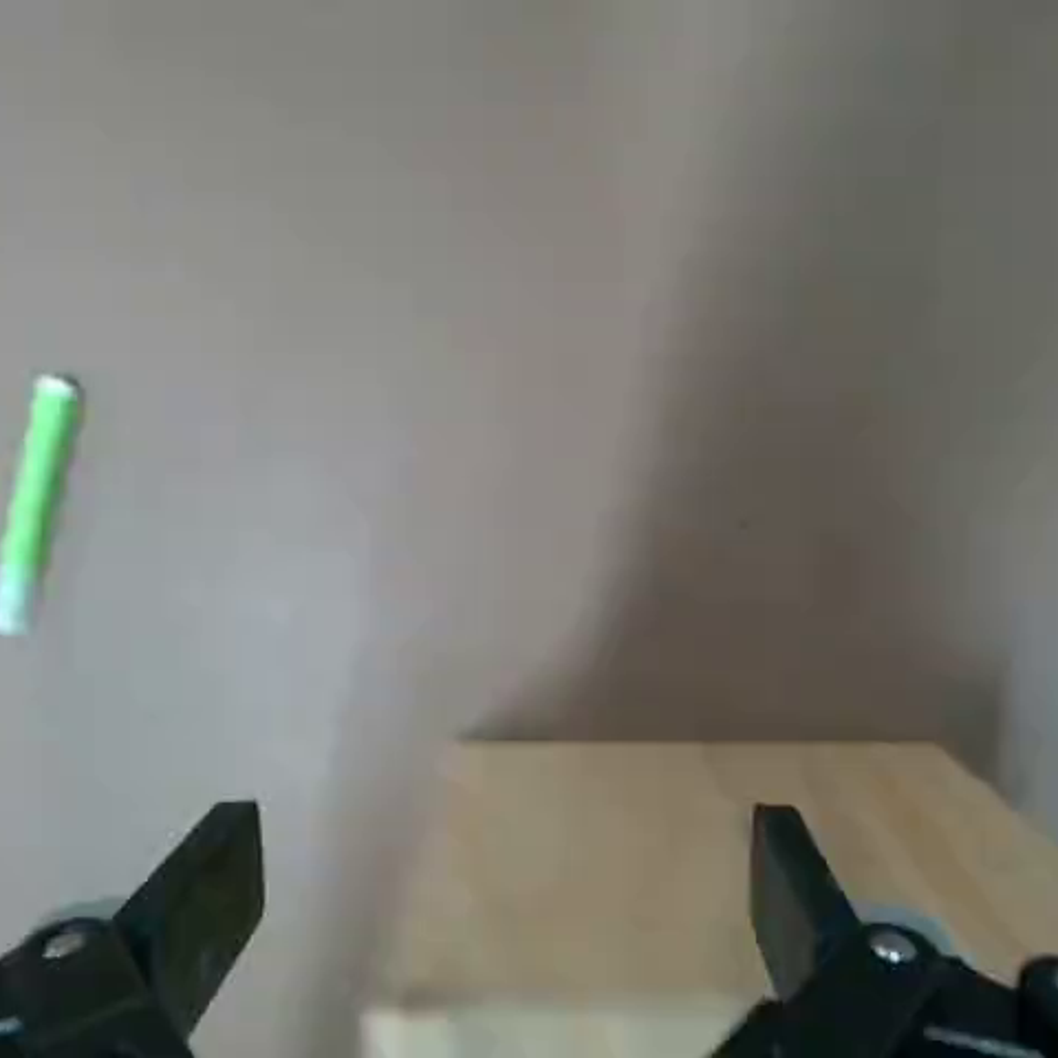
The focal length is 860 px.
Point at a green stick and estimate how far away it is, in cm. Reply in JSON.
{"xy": [38, 505], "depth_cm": 41.1}
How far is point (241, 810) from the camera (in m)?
0.137
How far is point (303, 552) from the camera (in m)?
0.418
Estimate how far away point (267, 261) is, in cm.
39.8
